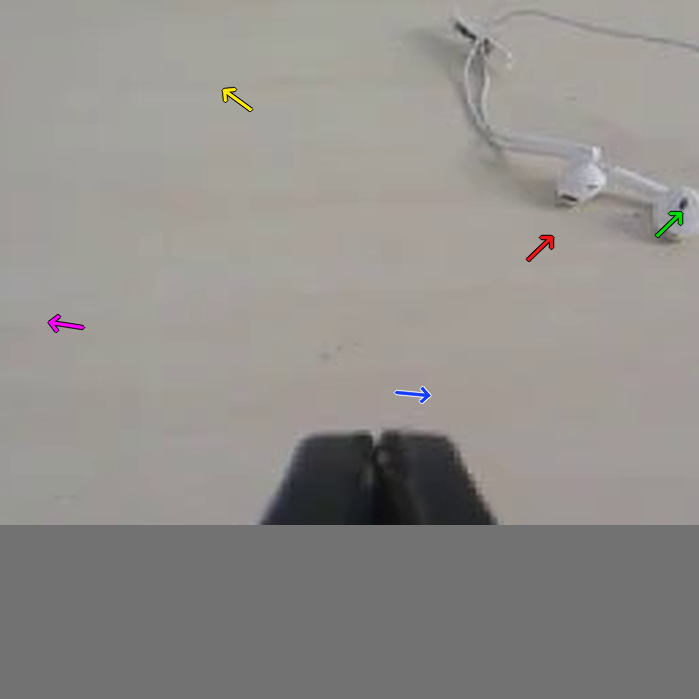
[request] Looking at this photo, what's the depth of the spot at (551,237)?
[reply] around 0.42 m
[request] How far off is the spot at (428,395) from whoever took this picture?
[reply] around 0.37 m
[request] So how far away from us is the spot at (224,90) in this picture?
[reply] around 0.50 m
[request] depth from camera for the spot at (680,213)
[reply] around 0.42 m
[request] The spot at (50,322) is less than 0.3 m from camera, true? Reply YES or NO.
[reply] NO
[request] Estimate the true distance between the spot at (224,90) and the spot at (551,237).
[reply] around 0.14 m
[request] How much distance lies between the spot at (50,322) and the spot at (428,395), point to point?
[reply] around 0.12 m
